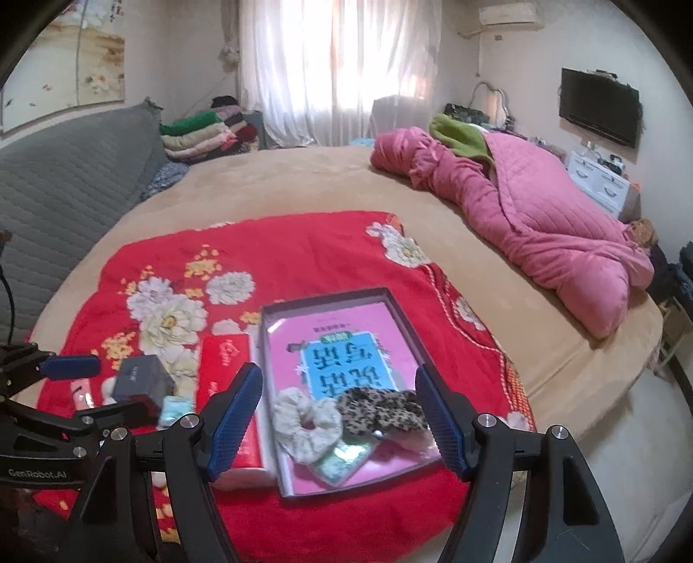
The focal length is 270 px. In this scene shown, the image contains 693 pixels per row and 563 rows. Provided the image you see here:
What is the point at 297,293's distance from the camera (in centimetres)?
50.9

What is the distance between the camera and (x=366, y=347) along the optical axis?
0.408 meters

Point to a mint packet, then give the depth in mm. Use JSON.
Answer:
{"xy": [347, 461], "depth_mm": 252}

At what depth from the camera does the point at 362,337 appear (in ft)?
1.394

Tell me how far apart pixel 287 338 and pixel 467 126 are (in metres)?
1.138

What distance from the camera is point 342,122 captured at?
239.1cm

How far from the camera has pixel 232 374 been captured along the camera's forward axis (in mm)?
276

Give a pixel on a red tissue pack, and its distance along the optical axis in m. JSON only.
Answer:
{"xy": [225, 360], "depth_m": 0.290}

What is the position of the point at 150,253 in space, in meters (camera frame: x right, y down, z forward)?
(-0.534, -0.119, 0.602)

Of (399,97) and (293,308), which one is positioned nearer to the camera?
(293,308)

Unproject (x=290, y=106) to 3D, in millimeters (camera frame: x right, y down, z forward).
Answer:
(-509, -1895, 2146)

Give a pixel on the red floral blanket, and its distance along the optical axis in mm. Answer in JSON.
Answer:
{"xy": [277, 251], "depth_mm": 615}

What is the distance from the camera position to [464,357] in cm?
38.4

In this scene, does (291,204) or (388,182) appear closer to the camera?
(291,204)

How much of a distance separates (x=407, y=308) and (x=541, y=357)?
0.277 meters

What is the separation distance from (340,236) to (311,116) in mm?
2331

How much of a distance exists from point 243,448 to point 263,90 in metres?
2.902

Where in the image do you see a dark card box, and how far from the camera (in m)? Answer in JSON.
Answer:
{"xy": [141, 377], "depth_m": 0.286}

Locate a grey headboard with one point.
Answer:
(65, 182)

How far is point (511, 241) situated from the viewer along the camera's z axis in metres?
0.578

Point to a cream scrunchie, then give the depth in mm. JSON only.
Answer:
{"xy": [308, 425], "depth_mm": 296}

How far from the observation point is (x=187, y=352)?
39.0 cm
